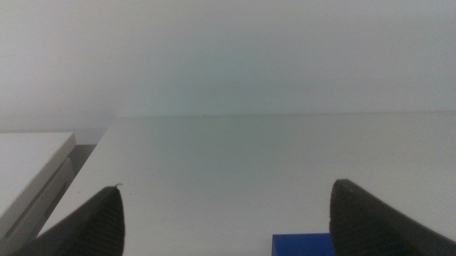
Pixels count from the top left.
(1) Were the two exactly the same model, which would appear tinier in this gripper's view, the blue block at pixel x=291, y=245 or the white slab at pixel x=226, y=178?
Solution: the white slab
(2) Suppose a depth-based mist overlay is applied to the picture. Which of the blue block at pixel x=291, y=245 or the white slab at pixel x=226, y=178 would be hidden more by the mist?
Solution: the white slab
